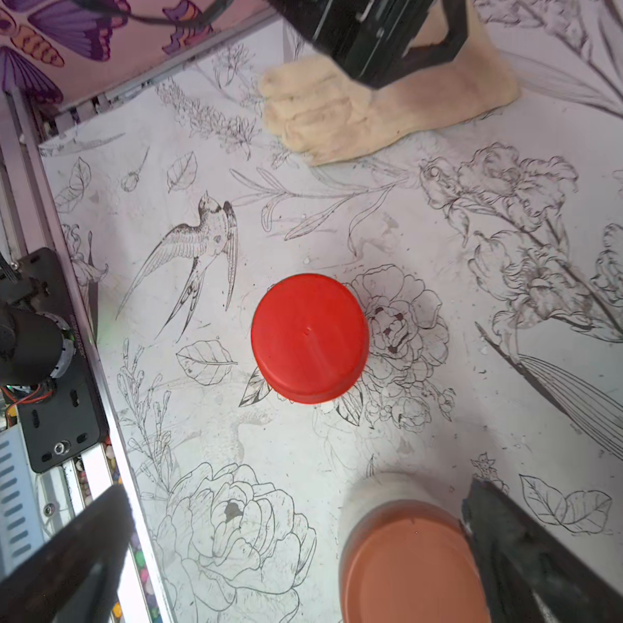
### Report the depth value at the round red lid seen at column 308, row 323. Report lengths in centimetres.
approximately 19.5cm

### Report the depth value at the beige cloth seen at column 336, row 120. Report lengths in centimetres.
approximately 36.0cm

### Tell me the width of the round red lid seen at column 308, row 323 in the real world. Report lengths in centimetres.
approximately 6.4cm

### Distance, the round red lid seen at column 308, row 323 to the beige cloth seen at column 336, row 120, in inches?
approximately 9.9in

